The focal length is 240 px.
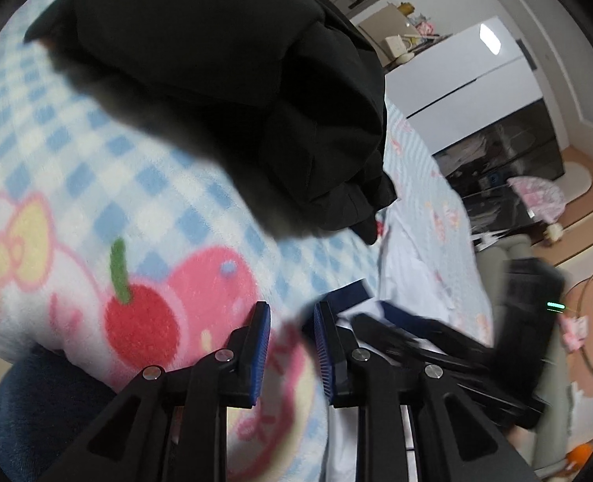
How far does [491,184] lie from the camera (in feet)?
5.34

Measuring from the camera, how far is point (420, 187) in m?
0.74

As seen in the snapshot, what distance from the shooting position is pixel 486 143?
1477 mm

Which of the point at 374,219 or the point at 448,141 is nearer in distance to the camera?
the point at 374,219

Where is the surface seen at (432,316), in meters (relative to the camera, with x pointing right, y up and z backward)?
(0.252, -0.137, -0.382)

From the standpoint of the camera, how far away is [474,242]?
4.494 ft

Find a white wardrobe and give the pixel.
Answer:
[472, 65]

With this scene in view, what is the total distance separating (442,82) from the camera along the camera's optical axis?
53.14 inches

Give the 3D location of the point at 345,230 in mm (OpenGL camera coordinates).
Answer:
(49, 10, -239)

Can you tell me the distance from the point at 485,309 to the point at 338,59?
1158mm

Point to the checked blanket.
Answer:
(99, 183)

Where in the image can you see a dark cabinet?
(511, 143)

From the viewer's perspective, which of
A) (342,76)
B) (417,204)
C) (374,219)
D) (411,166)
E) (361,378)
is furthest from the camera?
(411,166)

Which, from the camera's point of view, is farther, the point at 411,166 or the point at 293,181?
the point at 411,166

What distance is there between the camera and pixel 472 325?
0.67 meters

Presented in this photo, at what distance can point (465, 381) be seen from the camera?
0.08m

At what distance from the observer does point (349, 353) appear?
0.250 feet

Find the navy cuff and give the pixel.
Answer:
[351, 293]

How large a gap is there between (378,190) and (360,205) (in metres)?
0.05

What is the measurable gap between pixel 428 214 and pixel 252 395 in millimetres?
780

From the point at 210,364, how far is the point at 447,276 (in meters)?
0.77
